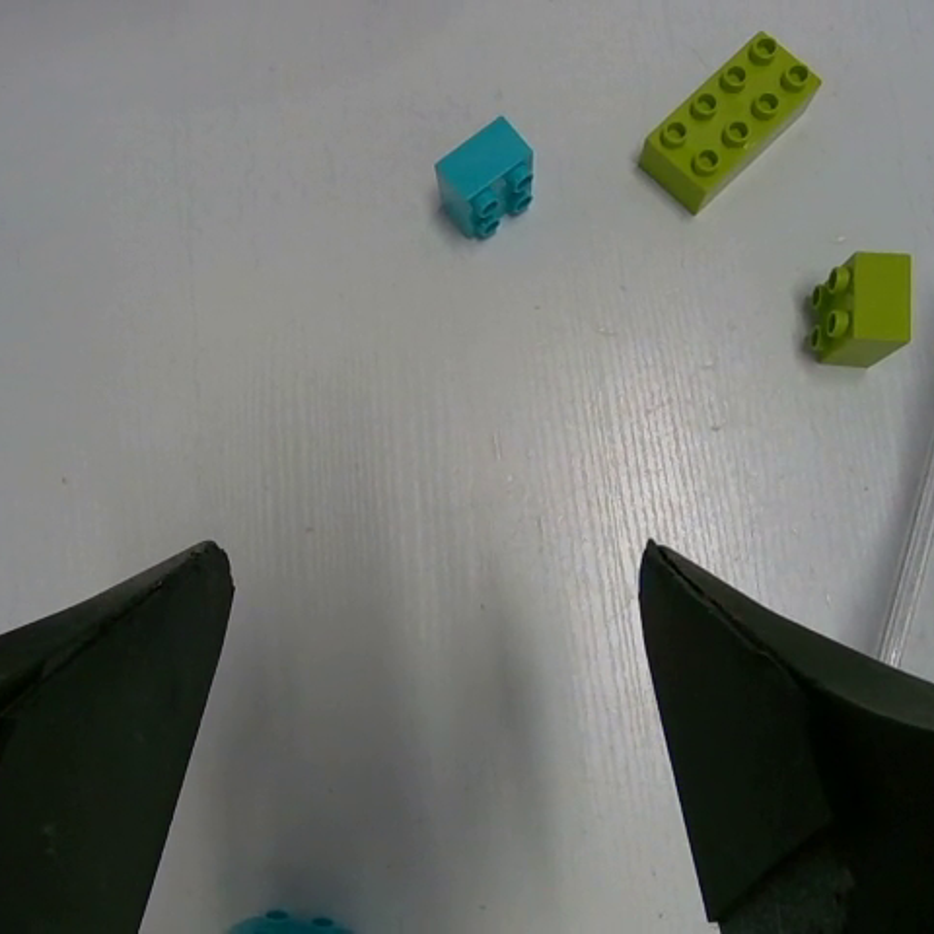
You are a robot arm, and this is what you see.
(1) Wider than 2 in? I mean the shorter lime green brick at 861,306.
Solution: no
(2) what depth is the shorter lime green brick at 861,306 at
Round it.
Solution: 26 cm
